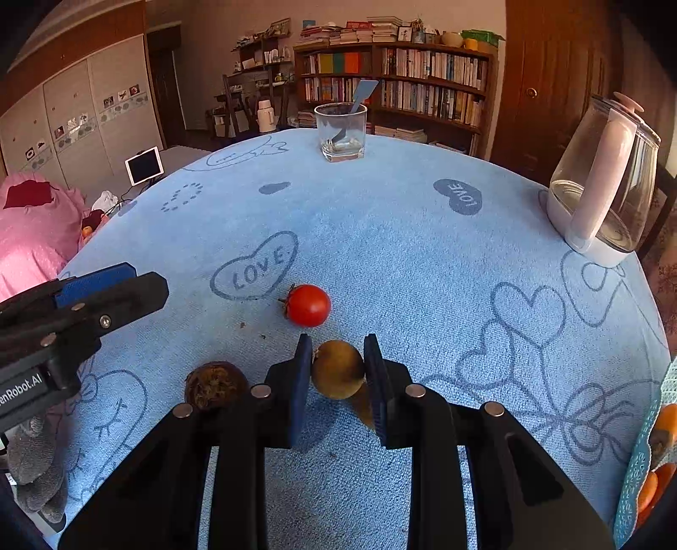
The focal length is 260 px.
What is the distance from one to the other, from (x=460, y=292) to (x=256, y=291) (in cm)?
15.0

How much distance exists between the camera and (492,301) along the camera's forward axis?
0.545 feet

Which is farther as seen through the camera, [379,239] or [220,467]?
[379,239]

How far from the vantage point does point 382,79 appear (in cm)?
146.1

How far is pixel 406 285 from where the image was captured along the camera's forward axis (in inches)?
7.17

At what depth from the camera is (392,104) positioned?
61.23 inches

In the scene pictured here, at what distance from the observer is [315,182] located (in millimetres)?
291

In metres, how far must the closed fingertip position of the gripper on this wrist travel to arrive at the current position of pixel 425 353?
0.057

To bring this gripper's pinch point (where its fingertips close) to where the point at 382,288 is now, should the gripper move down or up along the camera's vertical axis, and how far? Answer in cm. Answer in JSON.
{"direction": "up", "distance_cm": 2.8}

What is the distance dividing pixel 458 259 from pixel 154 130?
3996 millimetres

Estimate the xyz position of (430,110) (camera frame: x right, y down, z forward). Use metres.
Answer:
(0.641, -1.124, 1.406)

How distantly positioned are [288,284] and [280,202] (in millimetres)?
113

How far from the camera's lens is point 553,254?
19.7 cm

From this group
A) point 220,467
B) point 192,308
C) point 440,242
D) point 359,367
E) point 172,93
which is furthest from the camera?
point 172,93

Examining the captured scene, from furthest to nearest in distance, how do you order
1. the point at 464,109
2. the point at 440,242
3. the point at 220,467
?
the point at 464,109
the point at 440,242
the point at 220,467

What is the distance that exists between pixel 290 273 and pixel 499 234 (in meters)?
0.201

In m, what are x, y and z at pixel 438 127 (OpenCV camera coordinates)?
(0.718, -1.045, 1.508)

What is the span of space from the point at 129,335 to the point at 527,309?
1.032ft

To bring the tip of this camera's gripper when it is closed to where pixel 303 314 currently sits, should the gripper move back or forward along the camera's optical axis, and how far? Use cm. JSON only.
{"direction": "forward", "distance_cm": 2.5}

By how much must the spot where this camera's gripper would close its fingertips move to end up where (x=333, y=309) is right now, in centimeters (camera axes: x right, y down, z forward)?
(-0.3, -1.5, 4.4)

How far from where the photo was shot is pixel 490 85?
40.56 inches

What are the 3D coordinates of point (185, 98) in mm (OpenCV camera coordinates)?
(-2707, -3229, 3284)

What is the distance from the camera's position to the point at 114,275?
11.6cm

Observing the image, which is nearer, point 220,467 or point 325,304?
point 220,467

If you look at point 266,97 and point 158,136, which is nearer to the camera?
point 266,97

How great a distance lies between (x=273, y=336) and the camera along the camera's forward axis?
16.1 cm

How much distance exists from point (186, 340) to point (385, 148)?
36.8 centimetres
